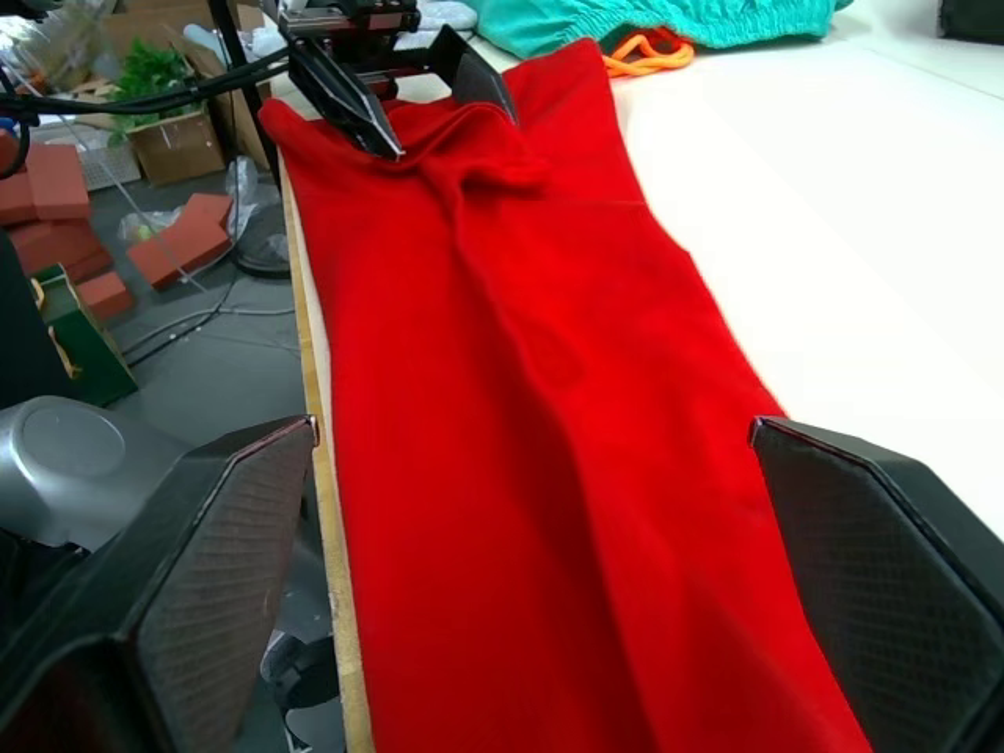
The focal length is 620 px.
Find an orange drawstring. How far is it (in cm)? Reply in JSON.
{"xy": [653, 61], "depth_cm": 40.8}
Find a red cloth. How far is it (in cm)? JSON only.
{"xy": [573, 581], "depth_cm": 14.3}
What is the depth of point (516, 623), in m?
0.138
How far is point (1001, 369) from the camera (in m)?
0.190
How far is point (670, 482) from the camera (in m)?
0.162
